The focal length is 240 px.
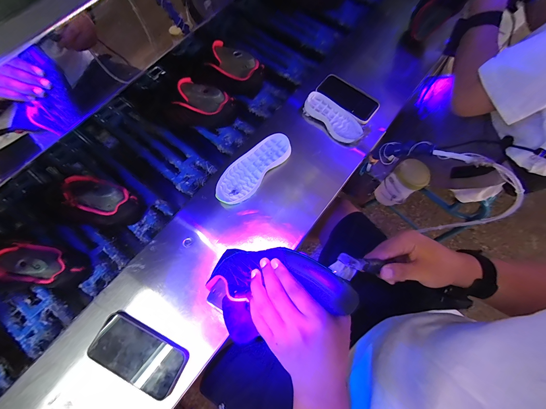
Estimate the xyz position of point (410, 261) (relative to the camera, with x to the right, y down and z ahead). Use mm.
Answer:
(189, 78, 332)

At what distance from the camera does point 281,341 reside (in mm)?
279

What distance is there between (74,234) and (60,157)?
0.222 m

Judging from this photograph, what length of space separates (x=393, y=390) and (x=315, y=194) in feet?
2.046

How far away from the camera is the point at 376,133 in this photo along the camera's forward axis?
22.88 inches

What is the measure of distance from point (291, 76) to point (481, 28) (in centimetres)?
40.8

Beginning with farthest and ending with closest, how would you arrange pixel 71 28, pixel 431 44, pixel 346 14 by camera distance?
1. pixel 346 14
2. pixel 431 44
3. pixel 71 28

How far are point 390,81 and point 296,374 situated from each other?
2.934ft

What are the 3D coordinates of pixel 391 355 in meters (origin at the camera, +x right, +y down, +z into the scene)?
(0.170, 0.217, 0.349)

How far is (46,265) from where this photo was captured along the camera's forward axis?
43.3cm

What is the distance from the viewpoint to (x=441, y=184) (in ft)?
2.418

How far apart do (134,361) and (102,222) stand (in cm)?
28.8

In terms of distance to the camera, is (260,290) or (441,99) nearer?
(260,290)

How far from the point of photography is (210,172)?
600 mm

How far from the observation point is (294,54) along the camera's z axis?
72.2 cm

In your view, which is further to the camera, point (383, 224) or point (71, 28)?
point (383, 224)

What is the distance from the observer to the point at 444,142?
0.662 metres

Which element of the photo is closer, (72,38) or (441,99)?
(72,38)

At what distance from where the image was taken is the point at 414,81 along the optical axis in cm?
77.3

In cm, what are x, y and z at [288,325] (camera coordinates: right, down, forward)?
(1.8, 13.7, 27.4)

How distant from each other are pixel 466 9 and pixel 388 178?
15.98 inches

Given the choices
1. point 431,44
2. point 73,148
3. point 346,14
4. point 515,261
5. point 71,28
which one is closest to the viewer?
point 71,28

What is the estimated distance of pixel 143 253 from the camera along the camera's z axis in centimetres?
49.9
